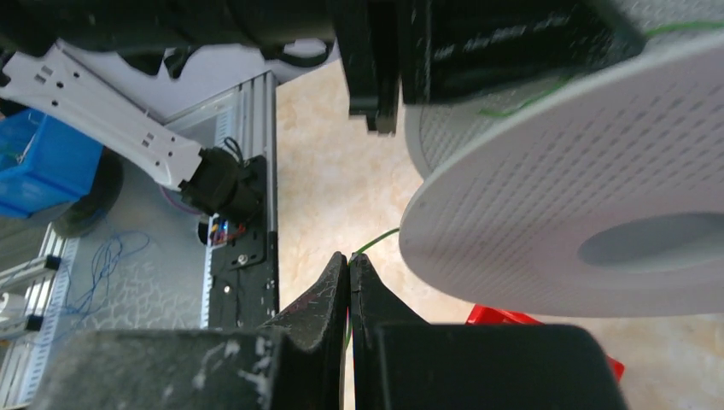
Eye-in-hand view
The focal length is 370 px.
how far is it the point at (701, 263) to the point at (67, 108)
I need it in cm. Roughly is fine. Roughly 49 centimeters.
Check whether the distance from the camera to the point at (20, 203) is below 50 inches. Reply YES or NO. YES.
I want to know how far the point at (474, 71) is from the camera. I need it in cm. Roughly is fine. Roughly 14 centimeters.
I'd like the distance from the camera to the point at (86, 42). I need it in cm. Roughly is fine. Roughly 13 centimeters.
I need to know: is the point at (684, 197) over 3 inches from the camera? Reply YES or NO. YES.
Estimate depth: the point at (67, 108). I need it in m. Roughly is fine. Roughly 0.36 meters.
